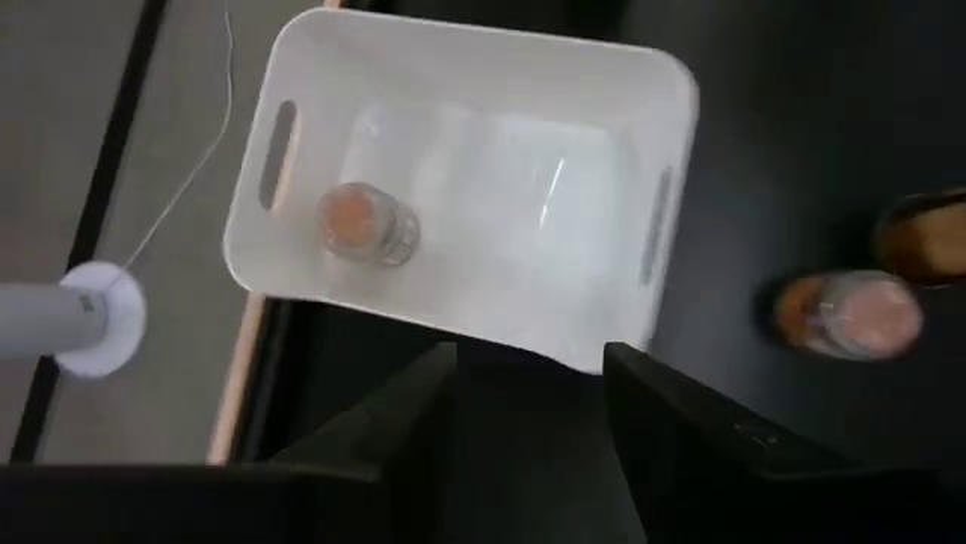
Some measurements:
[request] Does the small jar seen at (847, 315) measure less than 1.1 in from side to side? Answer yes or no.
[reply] no
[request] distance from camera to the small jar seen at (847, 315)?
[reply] approx. 8 in
